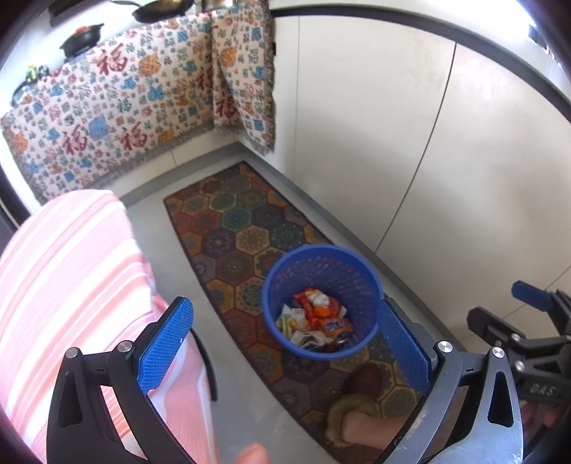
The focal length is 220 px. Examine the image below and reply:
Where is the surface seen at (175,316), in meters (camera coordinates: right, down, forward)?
(-0.049, 0.039, 0.086)

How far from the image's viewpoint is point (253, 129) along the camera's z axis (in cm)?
84.9

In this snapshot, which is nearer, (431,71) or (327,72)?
(431,71)

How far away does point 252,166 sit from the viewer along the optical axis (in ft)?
3.803

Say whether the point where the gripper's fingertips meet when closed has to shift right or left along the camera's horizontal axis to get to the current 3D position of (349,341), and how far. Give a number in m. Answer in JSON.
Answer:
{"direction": "right", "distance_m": 0.163}

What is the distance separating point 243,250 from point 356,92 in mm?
649

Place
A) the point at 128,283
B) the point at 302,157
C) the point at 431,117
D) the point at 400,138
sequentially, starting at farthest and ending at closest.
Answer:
the point at 302,157 > the point at 400,138 > the point at 431,117 > the point at 128,283

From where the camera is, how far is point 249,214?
0.935m

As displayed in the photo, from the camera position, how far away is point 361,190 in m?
0.600

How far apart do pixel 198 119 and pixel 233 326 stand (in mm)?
918

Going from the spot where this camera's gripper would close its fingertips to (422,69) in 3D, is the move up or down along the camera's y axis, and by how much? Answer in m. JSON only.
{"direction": "up", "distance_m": 0.353}

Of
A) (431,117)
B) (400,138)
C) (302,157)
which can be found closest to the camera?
(431,117)

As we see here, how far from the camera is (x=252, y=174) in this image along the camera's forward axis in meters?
1.114

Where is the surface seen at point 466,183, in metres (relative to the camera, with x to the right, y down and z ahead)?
(0.384, -0.098, 0.326)

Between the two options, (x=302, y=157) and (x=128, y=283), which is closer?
(x=128, y=283)

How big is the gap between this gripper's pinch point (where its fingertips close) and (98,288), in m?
0.247

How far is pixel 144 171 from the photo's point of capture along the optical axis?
884 millimetres

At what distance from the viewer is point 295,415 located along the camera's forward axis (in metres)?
0.432

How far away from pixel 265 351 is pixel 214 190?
0.777 meters

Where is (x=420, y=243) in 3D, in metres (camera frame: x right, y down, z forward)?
(0.368, 0.032, 0.497)

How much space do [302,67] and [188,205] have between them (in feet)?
2.524

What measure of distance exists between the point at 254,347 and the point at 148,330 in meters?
0.585

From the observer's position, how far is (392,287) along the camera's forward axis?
67.3 centimetres

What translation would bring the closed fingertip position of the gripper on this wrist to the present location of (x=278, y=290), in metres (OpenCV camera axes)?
(-0.010, 0.110, 0.390)

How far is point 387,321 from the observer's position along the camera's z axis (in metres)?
0.090

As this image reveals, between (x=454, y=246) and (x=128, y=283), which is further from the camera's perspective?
(x=454, y=246)

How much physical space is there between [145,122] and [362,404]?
1226 millimetres
